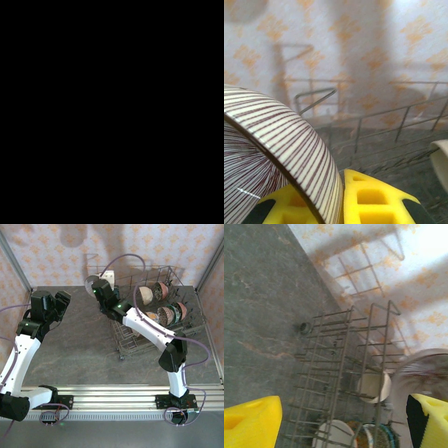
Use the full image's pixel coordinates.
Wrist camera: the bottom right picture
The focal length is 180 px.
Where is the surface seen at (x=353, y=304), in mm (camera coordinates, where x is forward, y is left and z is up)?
(614, -57, 104)

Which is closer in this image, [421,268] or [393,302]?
[421,268]

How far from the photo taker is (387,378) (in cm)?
54.0

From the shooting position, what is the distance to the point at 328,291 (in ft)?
1.953

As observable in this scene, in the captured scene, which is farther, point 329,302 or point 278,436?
point 329,302

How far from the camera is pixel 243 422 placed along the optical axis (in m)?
0.067

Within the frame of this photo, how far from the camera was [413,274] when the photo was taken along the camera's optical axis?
1.511ft

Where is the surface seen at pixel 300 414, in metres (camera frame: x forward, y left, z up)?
(0.461, 0.089, -0.197)

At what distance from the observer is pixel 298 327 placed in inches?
18.98

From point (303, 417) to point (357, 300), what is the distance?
378 mm

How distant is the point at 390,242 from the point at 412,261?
0.072 meters

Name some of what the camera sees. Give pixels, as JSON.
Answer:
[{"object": "bowl", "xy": [442, 373]}]

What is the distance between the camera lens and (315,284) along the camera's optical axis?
0.549 m

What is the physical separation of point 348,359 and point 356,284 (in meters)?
0.255

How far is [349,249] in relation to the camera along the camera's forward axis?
1.559 ft

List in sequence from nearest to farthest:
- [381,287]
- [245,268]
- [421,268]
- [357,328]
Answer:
[245,268] → [421,268] → [381,287] → [357,328]

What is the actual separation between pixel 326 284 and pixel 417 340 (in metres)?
0.363

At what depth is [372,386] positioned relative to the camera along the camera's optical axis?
0.604 meters
